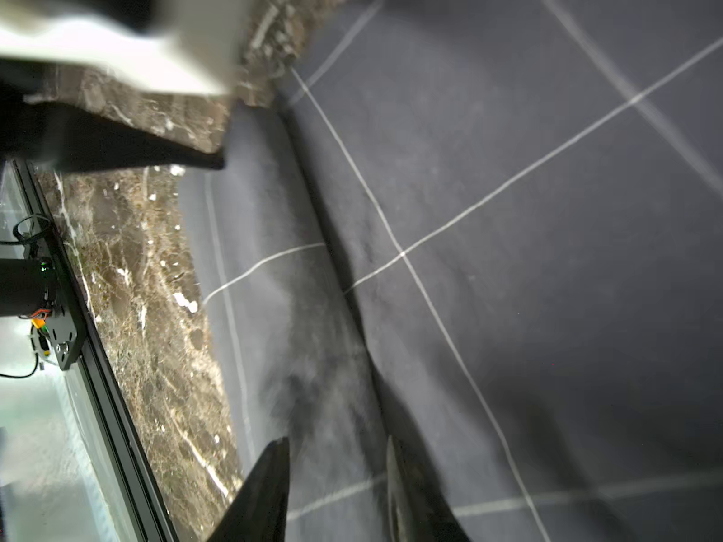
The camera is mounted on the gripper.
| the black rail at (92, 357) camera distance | 32 cm |
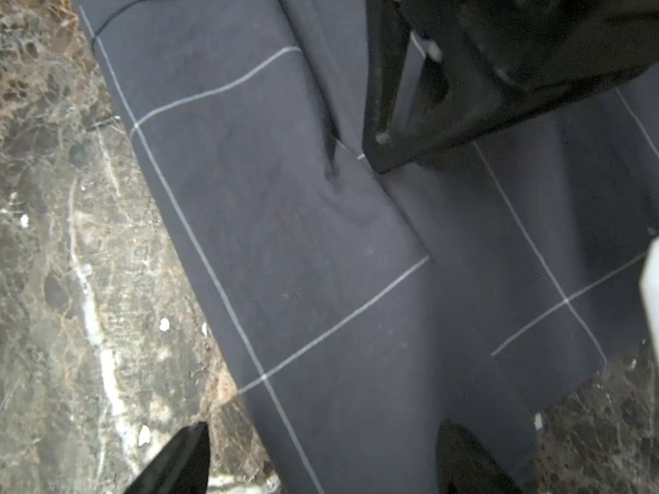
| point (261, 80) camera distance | 14 cm |
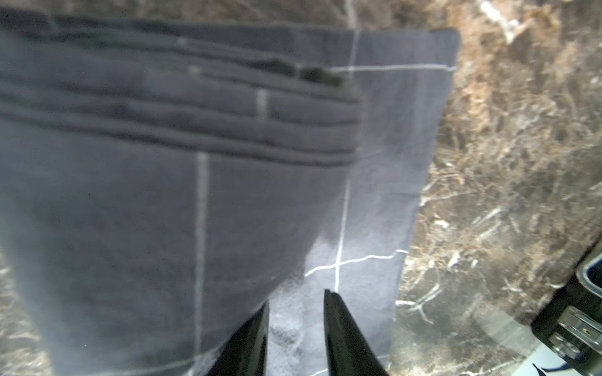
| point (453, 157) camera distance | 13 cm |
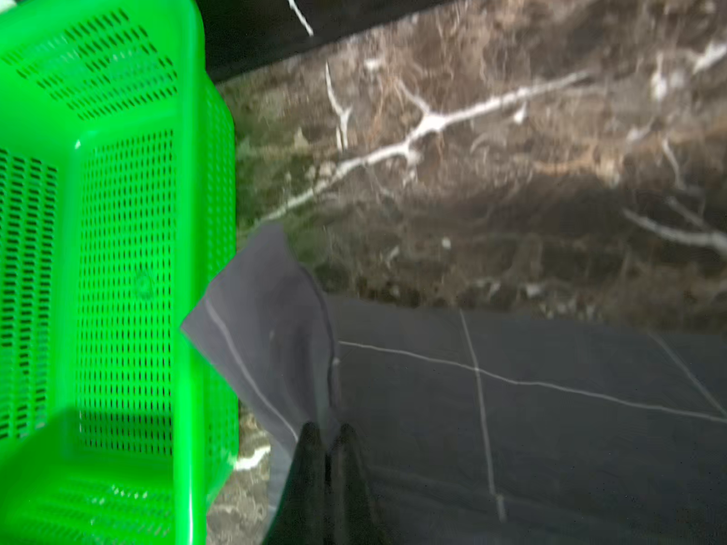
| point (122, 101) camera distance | 26 cm |
